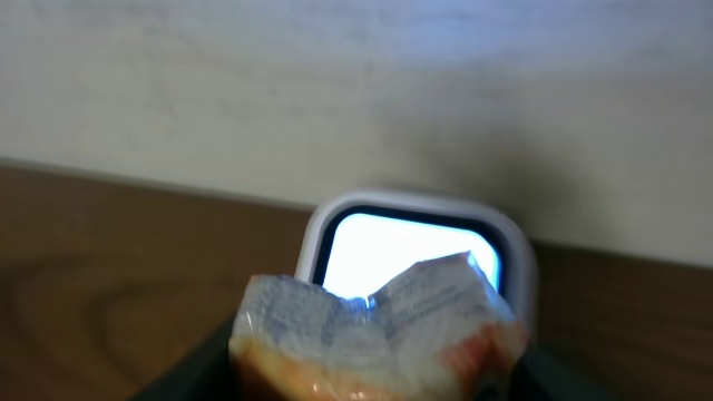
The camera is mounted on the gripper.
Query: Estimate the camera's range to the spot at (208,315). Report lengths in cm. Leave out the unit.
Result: 23.1
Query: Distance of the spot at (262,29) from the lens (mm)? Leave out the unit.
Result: 160
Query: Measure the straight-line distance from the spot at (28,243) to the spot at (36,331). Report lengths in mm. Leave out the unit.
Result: 88
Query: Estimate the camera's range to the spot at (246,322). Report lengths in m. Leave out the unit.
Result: 0.072
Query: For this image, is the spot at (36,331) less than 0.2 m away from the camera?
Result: Nope
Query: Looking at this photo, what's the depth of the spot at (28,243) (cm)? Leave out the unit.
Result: 28.7
